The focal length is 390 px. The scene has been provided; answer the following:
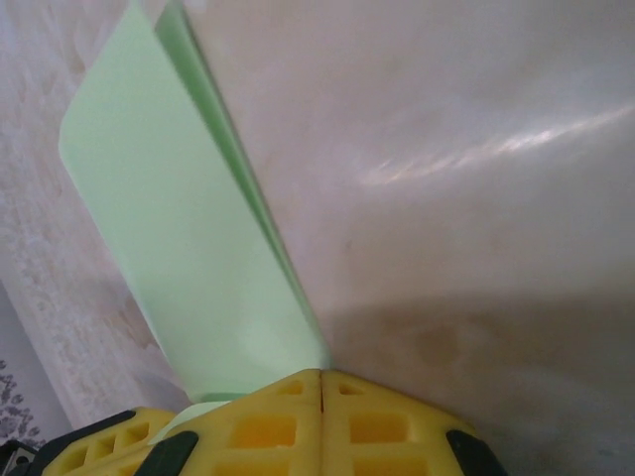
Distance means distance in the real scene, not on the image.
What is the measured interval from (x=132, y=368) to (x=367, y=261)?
19.4cm

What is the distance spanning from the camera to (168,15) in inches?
3.36

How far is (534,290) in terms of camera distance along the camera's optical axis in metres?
0.05

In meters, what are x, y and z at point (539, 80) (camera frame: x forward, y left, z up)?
(0.044, -0.025, 0.019)

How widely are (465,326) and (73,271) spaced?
23.7cm

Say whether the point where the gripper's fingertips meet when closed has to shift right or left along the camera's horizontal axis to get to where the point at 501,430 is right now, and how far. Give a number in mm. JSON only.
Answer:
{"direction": "right", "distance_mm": 30}

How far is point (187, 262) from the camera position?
11.9cm

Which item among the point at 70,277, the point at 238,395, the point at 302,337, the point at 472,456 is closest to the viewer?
the point at 472,456

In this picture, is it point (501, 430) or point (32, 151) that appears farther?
point (32, 151)

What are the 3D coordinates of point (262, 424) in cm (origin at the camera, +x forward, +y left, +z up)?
(7.2, 1.0, -3.4)

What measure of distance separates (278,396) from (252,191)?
0.142ft

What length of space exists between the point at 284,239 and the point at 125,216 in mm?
83

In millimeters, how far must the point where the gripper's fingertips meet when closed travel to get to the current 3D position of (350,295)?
30

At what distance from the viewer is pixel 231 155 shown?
3.45 inches

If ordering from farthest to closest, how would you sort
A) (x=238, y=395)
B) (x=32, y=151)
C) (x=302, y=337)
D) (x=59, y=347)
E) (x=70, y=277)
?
(x=59, y=347) → (x=70, y=277) → (x=32, y=151) → (x=238, y=395) → (x=302, y=337)

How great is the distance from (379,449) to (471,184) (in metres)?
0.04

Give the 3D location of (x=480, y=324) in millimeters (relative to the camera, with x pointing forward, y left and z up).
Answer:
(60, -25, -13)

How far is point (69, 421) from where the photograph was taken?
57.8 cm

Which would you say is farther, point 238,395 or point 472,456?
point 238,395

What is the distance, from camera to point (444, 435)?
0.06 metres

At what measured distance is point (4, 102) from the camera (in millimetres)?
203

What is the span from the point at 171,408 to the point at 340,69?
186mm

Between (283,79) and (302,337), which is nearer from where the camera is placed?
(283,79)

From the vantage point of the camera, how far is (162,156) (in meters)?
0.11

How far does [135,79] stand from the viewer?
0.10m

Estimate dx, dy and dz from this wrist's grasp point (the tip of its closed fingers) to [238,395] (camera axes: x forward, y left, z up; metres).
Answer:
(0.036, 0.027, -0.015)

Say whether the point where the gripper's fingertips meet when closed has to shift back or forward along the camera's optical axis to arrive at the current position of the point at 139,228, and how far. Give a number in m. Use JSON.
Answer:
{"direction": "forward", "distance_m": 0.042}
